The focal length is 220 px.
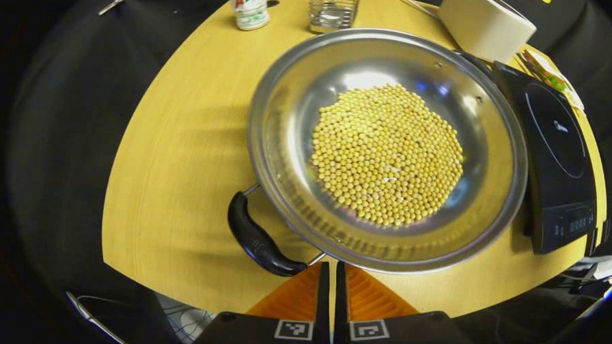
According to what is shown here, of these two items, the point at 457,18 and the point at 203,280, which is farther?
the point at 457,18

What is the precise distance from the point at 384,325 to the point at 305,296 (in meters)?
0.047

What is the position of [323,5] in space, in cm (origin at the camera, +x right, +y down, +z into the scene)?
(1.7, -29.9, 25.1)

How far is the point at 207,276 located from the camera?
19.0cm

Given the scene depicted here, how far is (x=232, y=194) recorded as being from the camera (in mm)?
220

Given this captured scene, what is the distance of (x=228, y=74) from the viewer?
0.281 m

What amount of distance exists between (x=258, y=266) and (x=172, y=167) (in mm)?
163

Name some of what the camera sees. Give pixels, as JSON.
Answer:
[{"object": "hard shove could spill beans", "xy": [388, 153]}]

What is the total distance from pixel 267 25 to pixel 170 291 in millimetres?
503

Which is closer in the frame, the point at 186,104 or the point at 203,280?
the point at 203,280

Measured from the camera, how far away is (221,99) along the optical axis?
26.4 cm

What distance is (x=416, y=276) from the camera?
0.187 m

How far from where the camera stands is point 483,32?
20.8cm

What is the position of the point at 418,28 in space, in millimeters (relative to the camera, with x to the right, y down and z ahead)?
(230, -352, 325)

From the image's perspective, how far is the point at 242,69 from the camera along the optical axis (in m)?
0.284

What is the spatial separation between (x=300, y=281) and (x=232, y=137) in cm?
19.3

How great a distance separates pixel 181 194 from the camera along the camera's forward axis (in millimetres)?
220

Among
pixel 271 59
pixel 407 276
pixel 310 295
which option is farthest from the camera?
pixel 271 59
